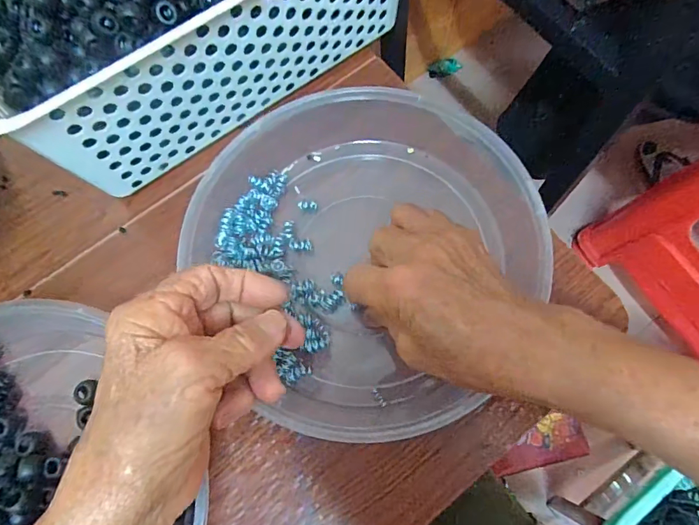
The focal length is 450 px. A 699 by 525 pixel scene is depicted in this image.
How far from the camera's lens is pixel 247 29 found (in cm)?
28.1

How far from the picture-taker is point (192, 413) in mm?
179

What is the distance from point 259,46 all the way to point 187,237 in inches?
5.24

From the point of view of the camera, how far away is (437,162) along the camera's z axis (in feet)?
1.107

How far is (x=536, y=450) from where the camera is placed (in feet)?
2.061

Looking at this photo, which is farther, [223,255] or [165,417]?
[223,255]

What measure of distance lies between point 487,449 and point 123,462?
203mm

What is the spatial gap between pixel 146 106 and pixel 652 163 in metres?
1.003

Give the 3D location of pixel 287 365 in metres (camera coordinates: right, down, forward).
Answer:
(-0.040, 0.067, 0.291)

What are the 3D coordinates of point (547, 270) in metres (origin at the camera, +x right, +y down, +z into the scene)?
(0.120, 0.005, 0.264)

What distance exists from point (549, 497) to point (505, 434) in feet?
1.937

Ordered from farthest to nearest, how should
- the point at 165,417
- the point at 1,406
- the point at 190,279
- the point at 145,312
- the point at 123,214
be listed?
the point at 123,214
the point at 1,406
the point at 190,279
the point at 145,312
the point at 165,417

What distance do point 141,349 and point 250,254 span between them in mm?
135

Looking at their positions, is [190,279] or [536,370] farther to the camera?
[190,279]

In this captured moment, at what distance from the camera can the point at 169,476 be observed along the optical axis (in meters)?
0.174

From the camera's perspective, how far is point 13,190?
1.196 feet

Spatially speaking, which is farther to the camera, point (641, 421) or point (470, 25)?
point (470, 25)

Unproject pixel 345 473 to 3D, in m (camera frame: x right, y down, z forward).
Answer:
(-0.002, 0.130, 0.276)

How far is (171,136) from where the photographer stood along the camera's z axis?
318mm

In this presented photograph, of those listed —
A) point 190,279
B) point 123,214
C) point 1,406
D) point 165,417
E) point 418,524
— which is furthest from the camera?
point 123,214

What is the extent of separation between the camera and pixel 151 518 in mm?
177

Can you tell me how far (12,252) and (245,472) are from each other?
23.7 cm

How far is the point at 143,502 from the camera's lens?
0.551 ft
